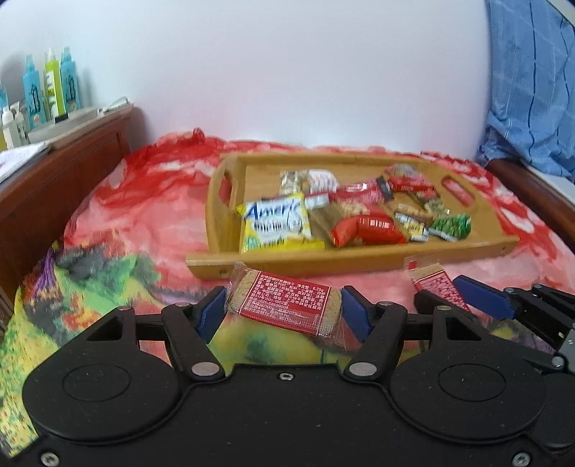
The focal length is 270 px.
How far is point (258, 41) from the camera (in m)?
0.499
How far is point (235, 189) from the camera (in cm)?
33.4
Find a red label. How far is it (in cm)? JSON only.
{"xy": [276, 300], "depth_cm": 14.5}
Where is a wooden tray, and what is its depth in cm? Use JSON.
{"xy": [252, 175], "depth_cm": 39.2}
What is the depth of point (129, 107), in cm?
52.0
